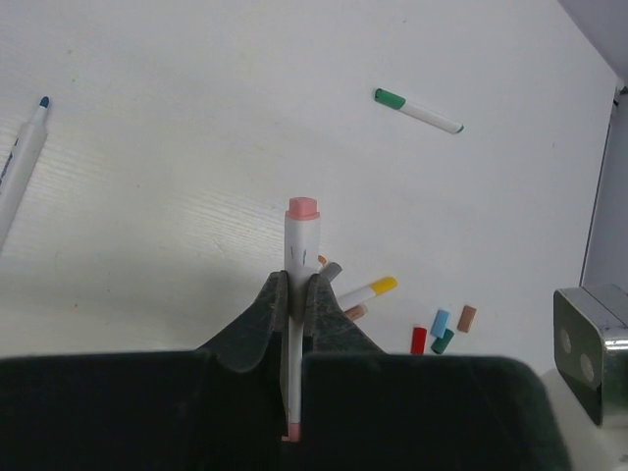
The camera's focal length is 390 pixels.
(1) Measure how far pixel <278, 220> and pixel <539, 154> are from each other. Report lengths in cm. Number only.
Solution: 40.8
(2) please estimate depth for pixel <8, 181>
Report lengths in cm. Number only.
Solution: 22.7
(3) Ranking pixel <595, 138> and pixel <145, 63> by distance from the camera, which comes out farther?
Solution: pixel <595, 138>
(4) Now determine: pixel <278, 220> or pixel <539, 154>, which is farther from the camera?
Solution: pixel <539, 154>
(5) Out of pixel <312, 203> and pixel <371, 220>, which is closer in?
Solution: pixel <312, 203>
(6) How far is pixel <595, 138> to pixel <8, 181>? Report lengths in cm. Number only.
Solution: 74.9
